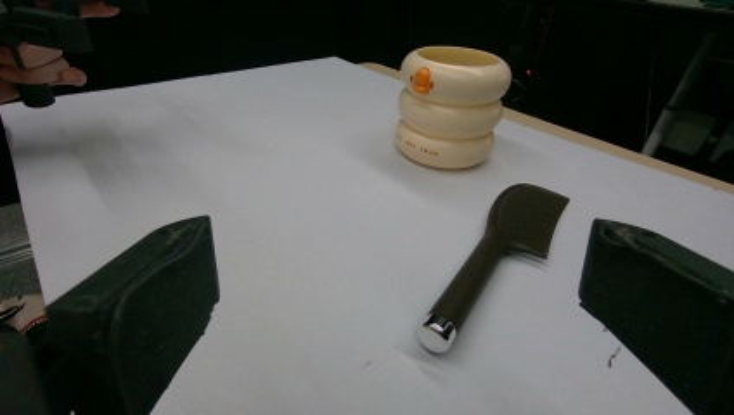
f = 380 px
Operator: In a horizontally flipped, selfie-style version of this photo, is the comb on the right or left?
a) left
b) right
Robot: a)
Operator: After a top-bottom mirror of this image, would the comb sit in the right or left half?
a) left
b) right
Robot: b)
